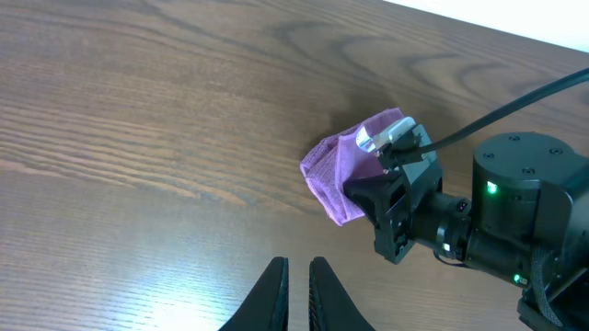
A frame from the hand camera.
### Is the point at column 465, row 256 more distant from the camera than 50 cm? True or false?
false

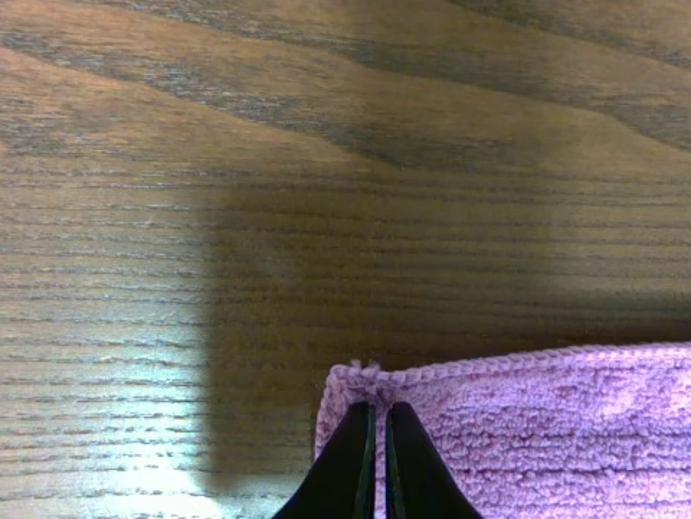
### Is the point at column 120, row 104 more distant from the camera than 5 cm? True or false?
true

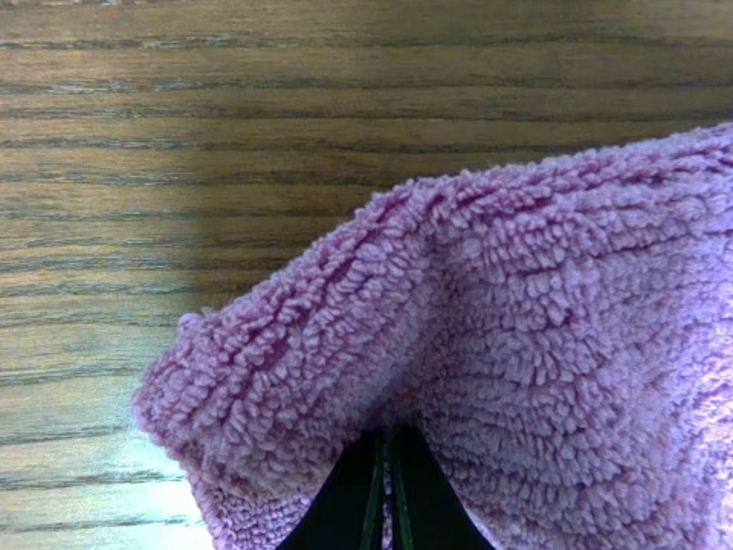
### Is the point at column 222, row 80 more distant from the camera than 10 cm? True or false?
false

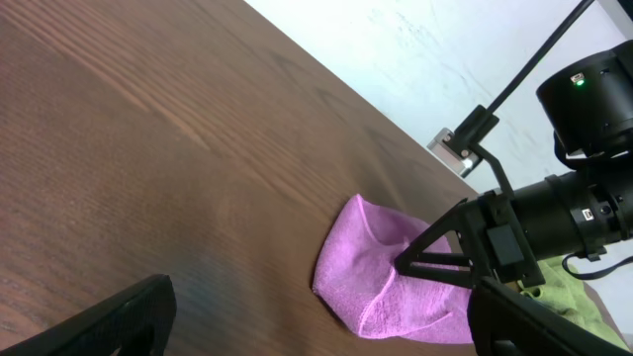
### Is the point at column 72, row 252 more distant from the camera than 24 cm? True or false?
false

